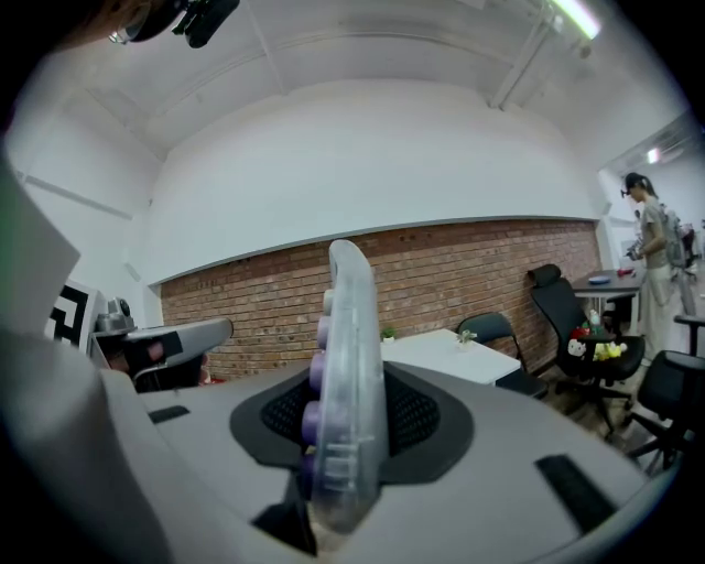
the surface at (x=422, y=185) depth from viewpoint	891 mm.
camera range to the calculator located at (x=343, y=376)	74 mm.
the surface at (x=470, y=386) vs the surface at (x=282, y=270) nearer camera	The surface at (x=470, y=386).
Distance (the surface at (x=451, y=378), the calculator located at (x=343, y=376))	56 mm.
